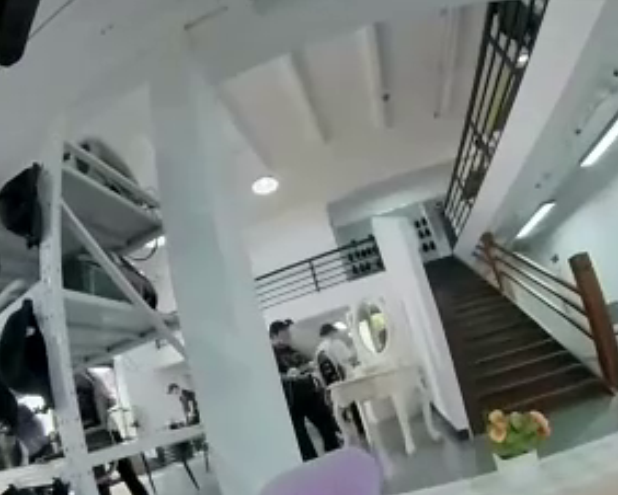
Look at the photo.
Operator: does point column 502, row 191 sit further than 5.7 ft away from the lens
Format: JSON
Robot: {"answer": true}
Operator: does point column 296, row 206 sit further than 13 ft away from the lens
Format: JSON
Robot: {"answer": true}
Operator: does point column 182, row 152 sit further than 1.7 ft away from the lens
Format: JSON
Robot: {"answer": true}
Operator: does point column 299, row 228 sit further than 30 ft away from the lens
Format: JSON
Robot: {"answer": false}
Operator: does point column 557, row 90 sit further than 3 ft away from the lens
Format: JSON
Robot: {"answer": true}
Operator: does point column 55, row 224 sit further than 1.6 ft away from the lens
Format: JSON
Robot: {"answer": true}
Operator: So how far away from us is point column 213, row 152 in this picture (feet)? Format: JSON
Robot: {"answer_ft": 4.5}
